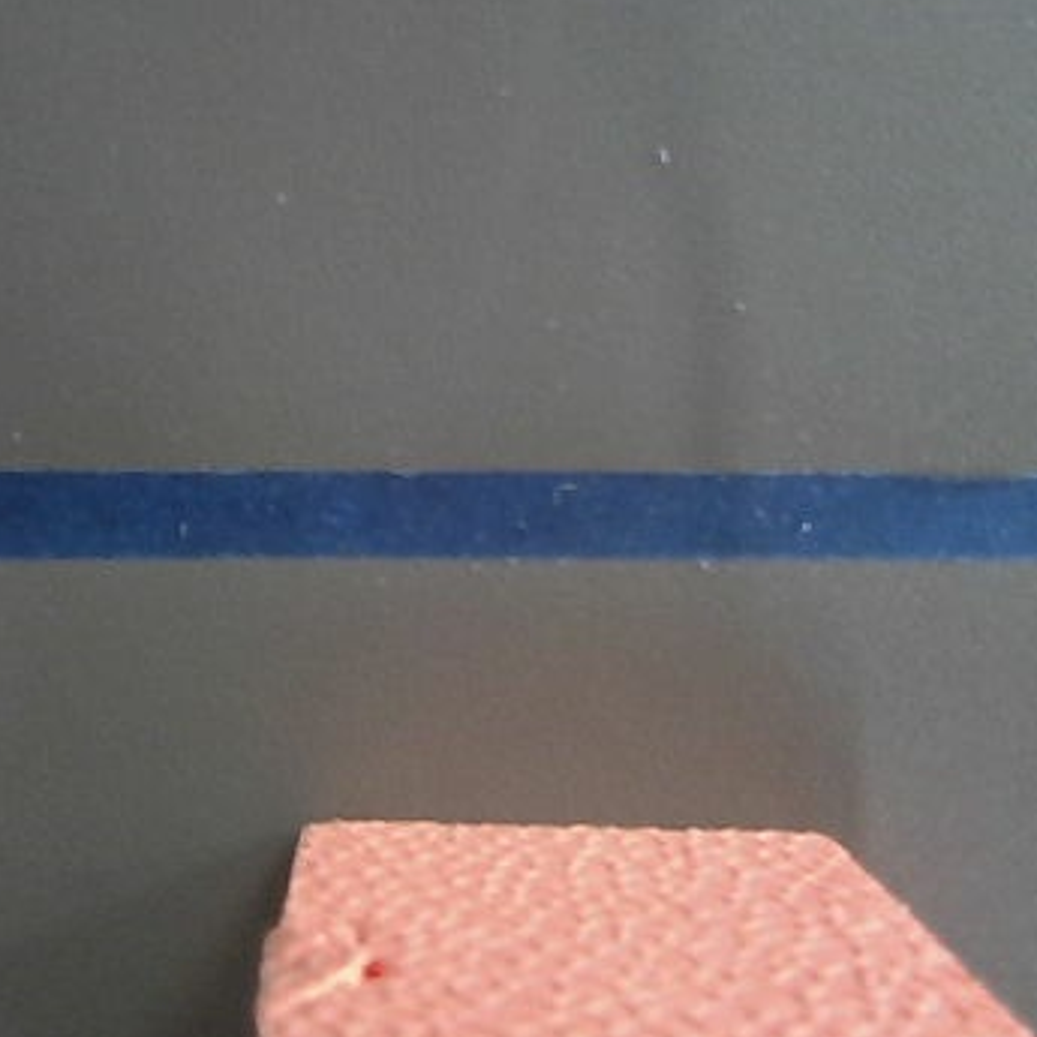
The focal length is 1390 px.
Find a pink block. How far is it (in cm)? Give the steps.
Location: (449, 963)
Edge pixels: (266, 964), (960, 964)
Apparent size = 960 - 266 = 694 px
True size: about 6.2 cm
Depth = focal length * true size / apparent size = 1390 * 6.2 / 694 = 12.4 cm
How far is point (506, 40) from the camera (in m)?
0.161
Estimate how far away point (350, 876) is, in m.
0.142
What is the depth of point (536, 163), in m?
0.161
